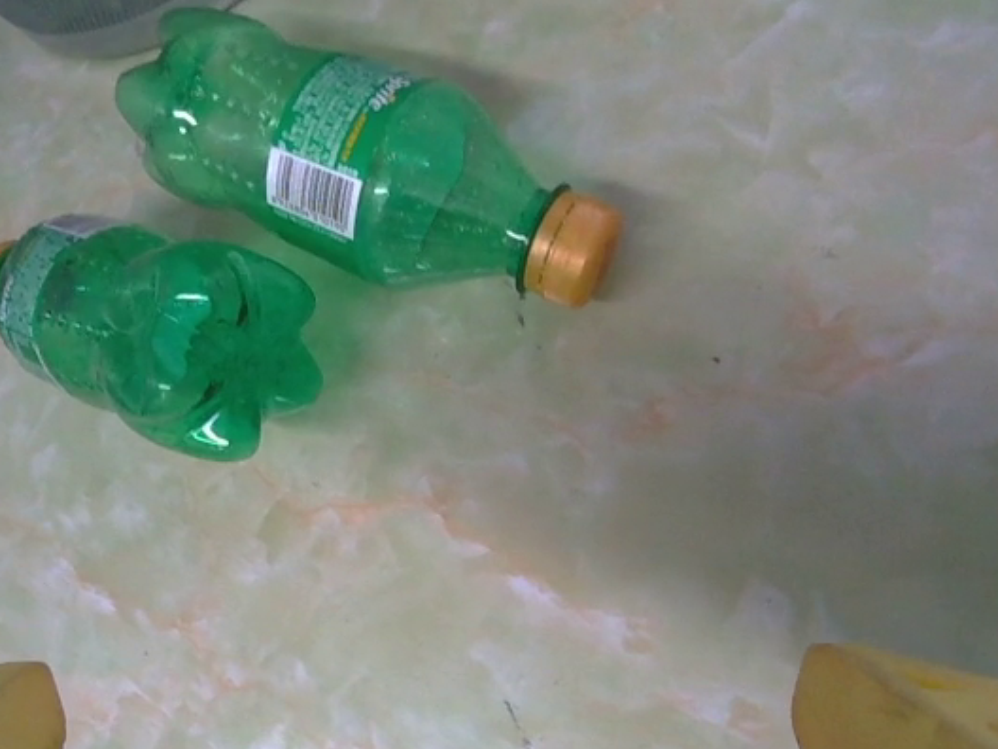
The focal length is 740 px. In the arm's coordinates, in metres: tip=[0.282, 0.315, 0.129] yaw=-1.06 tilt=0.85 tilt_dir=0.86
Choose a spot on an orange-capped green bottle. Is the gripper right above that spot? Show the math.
Orange-capped green bottle: at (371, 156)
Where the gripper would land: (584, 675)
Gap right in the image ≈ -0.032 m
Gap up in the image ≈ 0.130 m
Image right, in the arm's axes = (cos(yaw), sin(yaw)) = (cos(-1.06), sin(-1.06)) = (0.489, -0.872)
Image up, in the arm's axes = (-sin(yaw), cos(yaw)) = (0.872, 0.489)
Move = gap right · image right + gap up · image up = -0.032 · (0.489, -0.872) + 0.130 · (0.872, 0.489) = (0.098, 0.091) m
New position = tip + move = (0.282, 0.315) + (0.098, 0.091) = (0.380, 0.406) m
Distance to move = √(0.098² + 0.091²) = 0.134 m
Lined up (within 0.02 m)? 0.134 ≥ 0.02, so no
